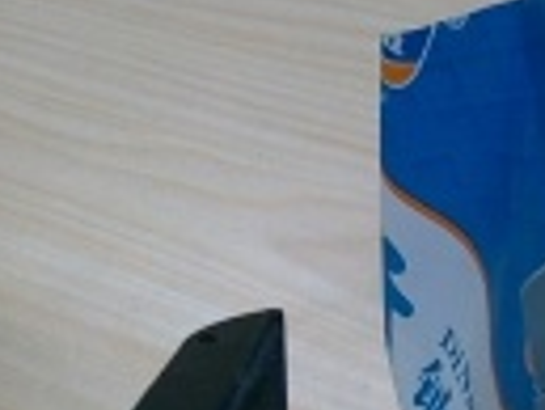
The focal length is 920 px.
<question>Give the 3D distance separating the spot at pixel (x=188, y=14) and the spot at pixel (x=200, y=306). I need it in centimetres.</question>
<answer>15.3 cm</answer>
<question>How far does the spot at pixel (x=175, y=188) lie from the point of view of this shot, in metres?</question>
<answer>0.359 m</answer>
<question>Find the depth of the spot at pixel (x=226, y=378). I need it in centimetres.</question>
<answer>8.6 cm</answer>
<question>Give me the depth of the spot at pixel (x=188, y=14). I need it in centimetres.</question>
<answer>42.2 cm</answer>
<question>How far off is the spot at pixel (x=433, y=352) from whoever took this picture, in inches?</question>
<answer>6.7 in</answer>
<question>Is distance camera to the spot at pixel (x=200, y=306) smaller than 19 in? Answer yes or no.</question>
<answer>Yes</answer>
